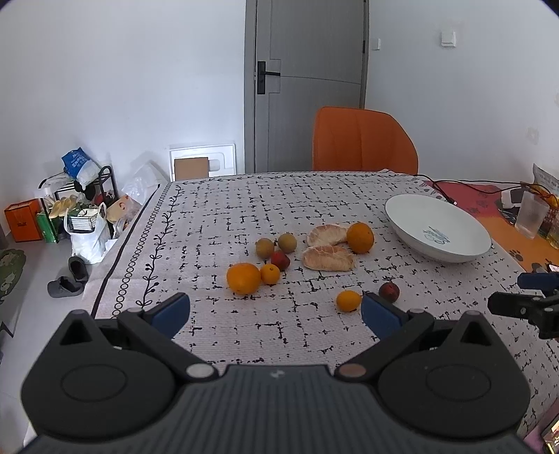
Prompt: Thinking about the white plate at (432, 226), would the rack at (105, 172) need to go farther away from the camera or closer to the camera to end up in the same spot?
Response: closer

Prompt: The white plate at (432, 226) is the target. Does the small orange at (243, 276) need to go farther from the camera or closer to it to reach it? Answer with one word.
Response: farther

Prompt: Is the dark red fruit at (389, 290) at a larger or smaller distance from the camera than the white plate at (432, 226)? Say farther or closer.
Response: closer

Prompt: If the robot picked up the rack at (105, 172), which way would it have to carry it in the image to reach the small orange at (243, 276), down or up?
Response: down

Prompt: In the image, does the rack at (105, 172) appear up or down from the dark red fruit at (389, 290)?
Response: up

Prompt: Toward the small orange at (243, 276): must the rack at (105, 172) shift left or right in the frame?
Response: right

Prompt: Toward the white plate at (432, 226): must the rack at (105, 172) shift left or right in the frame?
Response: right

